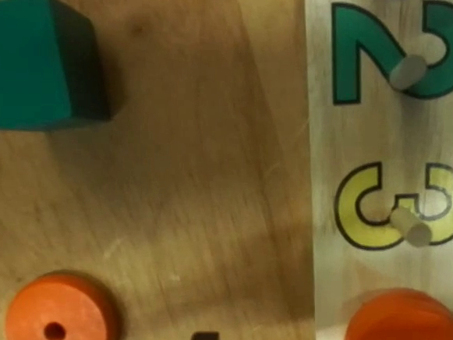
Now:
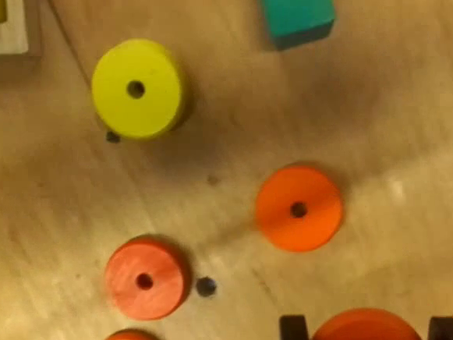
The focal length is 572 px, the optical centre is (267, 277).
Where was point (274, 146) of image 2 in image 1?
[38, 246]
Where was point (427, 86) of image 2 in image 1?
[228, 196]
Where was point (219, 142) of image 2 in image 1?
out of view
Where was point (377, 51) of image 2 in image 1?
[168, 146]
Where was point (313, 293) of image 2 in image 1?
out of view
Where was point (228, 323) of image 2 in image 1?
out of view
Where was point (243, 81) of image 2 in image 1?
[2, 163]
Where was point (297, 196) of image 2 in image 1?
[54, 314]
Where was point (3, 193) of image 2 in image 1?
out of view
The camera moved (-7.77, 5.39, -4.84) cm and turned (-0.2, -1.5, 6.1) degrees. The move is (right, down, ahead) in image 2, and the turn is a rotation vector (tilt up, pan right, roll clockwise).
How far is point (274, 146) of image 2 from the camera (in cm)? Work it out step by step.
Match in image 1: (38, 246)
Lens distortion: small
Corrected for the turn = (38, 246) rotated by (0.2, 1.5, -6.1) degrees = (53, 268)
Shift in x = 53 - 274 = -221 px
Pixels from centre = 53 - 267 = -214 px
Depth = (focal length · move right - pixels from centre · move ahead) / shift = (572 · (-7.77) - (-214) · (-4.84)) / (-221) = (-4444.44 - 1035.76) / (-221) = -5480.2 / (-221) = 24.8 cm
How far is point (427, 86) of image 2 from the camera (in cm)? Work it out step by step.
Match in image 1: (228, 196)
Lens distortion: small
Corrected for the turn = (228, 196) rotated by (0.2, 1.5, -6.1) degrees = (235, 198)
Shift in x = 235 - 427 = -192 px
Pixels from centre = 235 - 267 = -32 px
Depth = (focal length · move right - pixels from centre · move ahead) / shift = (572 · (-7.77) - (-32) · (-4.84)) / (-192) = (-4444.44 - 154.88) / (-192) = -4599.32 / (-192) = 24.0 cm
